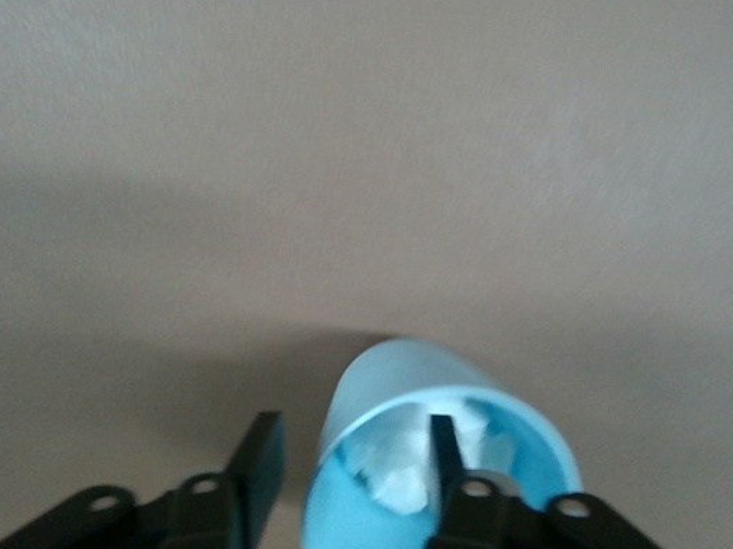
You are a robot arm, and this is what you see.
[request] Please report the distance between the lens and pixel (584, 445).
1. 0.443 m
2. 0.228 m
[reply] 2.
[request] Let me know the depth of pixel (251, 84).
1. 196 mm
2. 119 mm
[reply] 1.
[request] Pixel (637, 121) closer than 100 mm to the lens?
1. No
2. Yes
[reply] 1.
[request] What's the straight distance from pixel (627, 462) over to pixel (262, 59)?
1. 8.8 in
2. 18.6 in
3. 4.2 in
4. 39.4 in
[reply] 1.
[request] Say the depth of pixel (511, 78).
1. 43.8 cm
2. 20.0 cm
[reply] 2.
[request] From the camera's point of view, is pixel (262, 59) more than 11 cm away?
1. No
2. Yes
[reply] 2.
